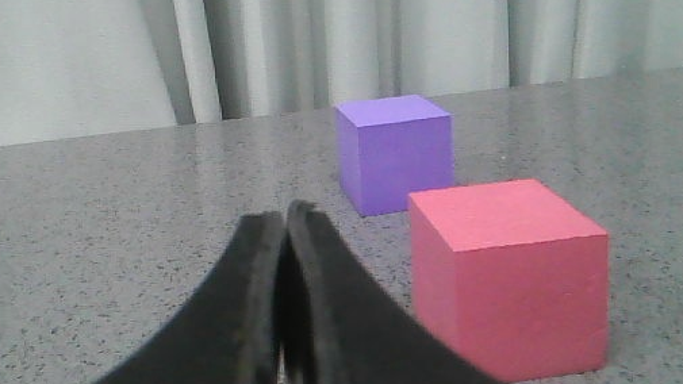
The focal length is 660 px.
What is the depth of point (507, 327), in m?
0.253
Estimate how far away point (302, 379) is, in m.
0.088
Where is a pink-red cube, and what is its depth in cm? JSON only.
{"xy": [511, 267], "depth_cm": 24.8}
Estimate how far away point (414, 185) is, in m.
0.419
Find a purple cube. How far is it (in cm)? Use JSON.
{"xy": [396, 138], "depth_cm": 41.0}
